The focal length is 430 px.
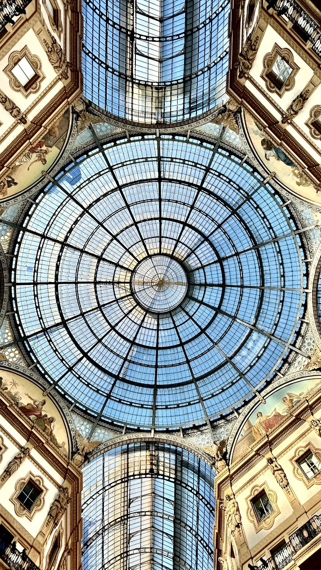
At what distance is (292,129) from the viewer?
18219 mm

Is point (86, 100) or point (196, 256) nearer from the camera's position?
point (86, 100)

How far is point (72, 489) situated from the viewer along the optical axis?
73.7ft

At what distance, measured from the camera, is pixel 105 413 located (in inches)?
1082

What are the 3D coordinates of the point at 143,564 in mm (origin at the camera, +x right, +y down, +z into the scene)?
(-1324, 21413, 33062)

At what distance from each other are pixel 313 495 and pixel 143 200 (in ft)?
62.1

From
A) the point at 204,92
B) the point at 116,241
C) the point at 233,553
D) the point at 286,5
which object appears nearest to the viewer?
the point at 286,5

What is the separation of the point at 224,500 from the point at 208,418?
547cm

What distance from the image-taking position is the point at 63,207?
84.1 feet

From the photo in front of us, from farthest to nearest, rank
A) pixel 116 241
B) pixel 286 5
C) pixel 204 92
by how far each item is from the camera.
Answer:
pixel 116 241 > pixel 204 92 > pixel 286 5

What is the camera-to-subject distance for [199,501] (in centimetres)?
2742

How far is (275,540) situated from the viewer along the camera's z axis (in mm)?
17812

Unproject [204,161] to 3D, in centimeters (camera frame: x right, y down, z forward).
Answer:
(261, -738, 2566)

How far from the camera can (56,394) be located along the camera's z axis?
25875mm

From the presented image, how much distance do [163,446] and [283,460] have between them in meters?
9.43

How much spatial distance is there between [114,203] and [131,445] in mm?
15393

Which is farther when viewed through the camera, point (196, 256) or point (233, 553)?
point (196, 256)

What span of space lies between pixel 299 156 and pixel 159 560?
30.7m

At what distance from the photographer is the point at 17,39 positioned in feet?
50.9

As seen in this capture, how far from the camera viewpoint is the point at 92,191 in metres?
26.3

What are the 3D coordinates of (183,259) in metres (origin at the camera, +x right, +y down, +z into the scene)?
(1.60, -1.78, 29.48)

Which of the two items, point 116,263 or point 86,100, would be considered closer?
point 86,100

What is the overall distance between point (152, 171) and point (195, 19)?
865cm
